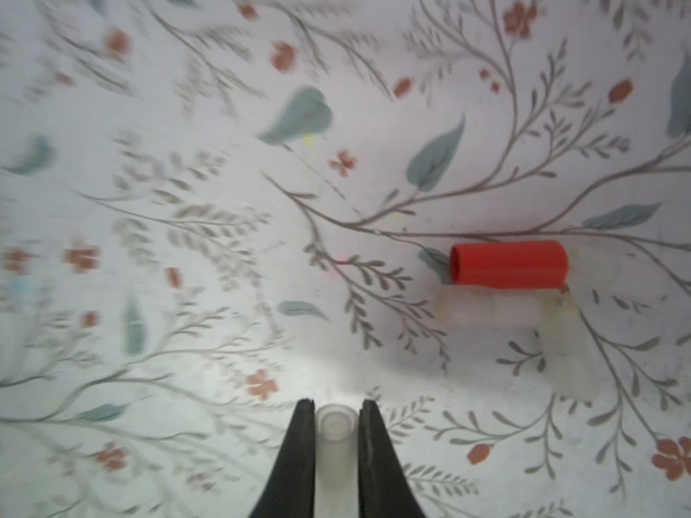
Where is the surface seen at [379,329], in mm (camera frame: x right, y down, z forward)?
(15, 29, 131)

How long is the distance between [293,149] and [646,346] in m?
0.17

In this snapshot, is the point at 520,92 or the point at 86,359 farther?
the point at 86,359

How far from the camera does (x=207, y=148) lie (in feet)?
0.42

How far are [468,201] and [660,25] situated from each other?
0.09 m

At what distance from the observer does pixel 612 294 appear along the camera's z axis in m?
0.12

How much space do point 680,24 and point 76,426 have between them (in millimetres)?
314

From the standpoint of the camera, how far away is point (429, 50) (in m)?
0.12

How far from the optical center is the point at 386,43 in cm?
12.0

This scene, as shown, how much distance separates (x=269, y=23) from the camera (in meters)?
0.12

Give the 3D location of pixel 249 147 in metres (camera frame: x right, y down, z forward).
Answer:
(-0.043, -0.047, 0.127)

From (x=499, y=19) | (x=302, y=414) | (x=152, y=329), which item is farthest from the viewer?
(x=152, y=329)

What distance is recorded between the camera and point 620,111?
0.12 metres

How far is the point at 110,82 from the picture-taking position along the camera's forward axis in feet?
0.42

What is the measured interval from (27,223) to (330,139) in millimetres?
154

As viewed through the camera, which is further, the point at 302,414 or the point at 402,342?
the point at 402,342

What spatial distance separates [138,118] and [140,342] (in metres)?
0.10

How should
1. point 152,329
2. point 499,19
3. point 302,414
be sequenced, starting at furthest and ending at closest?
point 152,329 > point 499,19 > point 302,414

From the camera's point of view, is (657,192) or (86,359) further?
(86,359)

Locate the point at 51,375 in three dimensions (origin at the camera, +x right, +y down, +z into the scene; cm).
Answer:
(-14.9, 5.5, 14.4)

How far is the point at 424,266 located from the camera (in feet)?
0.42

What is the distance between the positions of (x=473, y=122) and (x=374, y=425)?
0.11 m

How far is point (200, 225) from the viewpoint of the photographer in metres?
0.13
